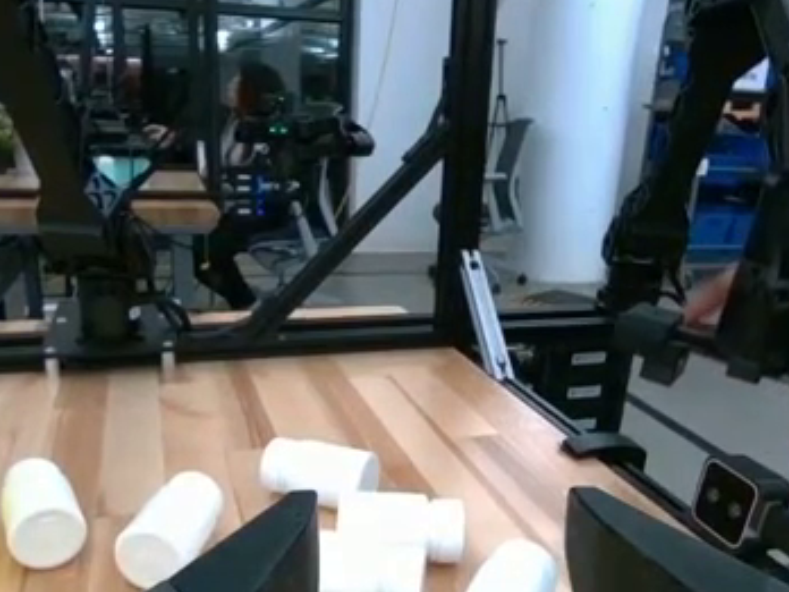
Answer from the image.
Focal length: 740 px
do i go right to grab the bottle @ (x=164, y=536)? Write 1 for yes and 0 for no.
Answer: 0
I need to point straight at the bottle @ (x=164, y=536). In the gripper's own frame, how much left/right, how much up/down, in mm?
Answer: Move 125 millimetres to the left and 144 millimetres down.
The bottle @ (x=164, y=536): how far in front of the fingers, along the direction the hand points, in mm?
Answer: Estimated 236 millimetres.
